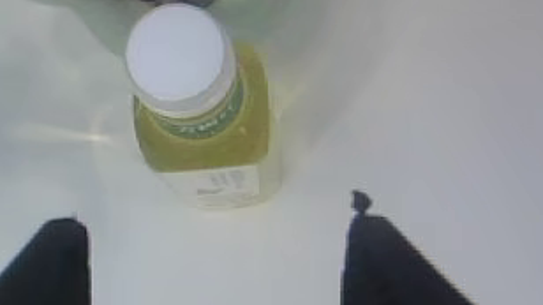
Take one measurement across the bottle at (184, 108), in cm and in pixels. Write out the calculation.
True size ≈ 5.9 cm
Edge pixels: (134, 116), (267, 96)
Apparent size = √((267 − 134)² + (116 − 96)²) = 134 px
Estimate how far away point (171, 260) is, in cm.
50.0
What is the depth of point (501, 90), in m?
0.505
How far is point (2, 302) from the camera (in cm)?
9.4
